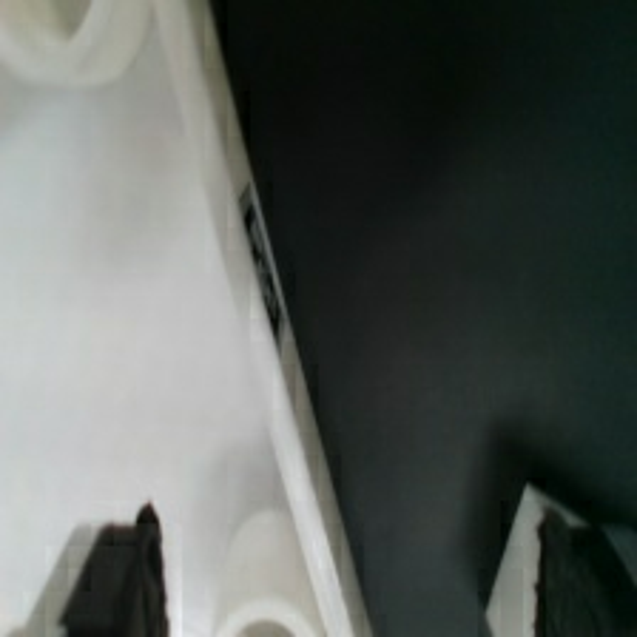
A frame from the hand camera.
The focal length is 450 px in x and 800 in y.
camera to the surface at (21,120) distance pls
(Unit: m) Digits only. 0.123
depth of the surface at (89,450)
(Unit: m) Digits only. 0.136
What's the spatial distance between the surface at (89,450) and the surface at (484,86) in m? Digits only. 0.131
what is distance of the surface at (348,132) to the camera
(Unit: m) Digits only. 0.129
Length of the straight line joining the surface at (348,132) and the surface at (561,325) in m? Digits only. 0.075
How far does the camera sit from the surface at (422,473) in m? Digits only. 0.145
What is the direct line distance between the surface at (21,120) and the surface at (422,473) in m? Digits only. 0.131
